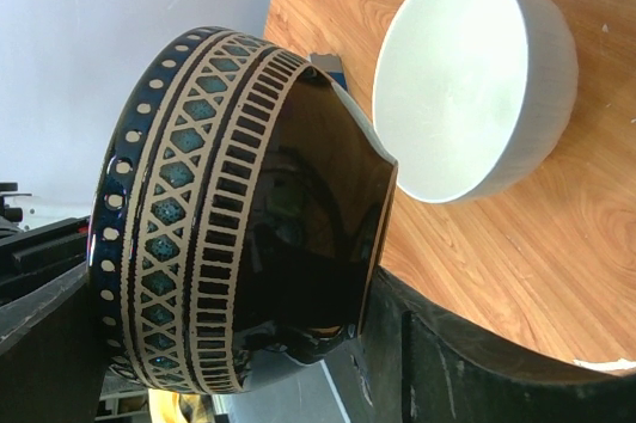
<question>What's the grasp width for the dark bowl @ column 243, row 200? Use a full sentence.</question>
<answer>The width of the dark bowl @ column 243, row 200 is 6.8 centimeters.</answer>
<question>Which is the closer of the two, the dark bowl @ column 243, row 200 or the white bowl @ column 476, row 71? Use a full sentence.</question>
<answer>Of the dark bowl @ column 243, row 200 and the white bowl @ column 476, row 71, the lower depth value goes to the dark bowl.</answer>
